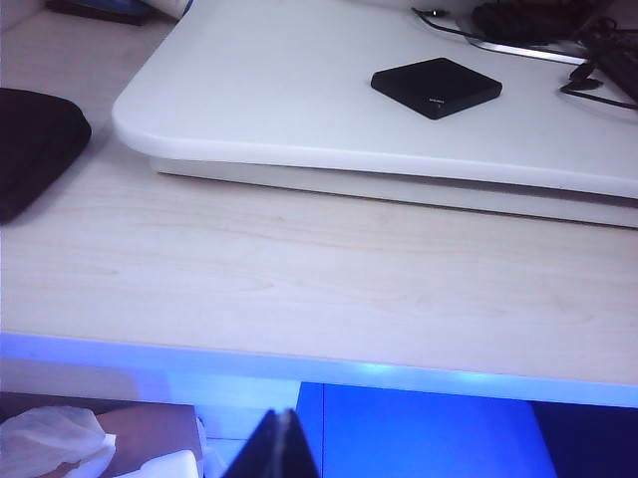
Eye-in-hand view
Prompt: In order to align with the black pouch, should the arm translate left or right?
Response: left

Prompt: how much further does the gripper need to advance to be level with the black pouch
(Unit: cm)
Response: 27.5

